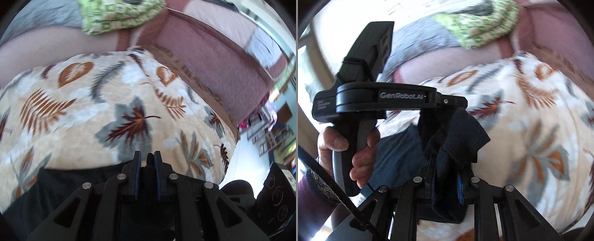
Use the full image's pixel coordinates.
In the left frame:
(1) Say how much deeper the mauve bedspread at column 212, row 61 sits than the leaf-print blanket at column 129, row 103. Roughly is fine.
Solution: 16 centimeters
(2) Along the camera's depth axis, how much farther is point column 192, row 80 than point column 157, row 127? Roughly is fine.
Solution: 27 centimeters
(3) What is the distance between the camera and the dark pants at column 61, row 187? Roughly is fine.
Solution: 11 centimeters
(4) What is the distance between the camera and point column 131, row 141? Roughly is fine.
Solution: 23 centimeters
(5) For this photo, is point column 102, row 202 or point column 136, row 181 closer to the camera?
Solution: Point column 102, row 202
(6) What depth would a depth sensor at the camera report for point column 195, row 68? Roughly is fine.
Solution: 51 centimeters
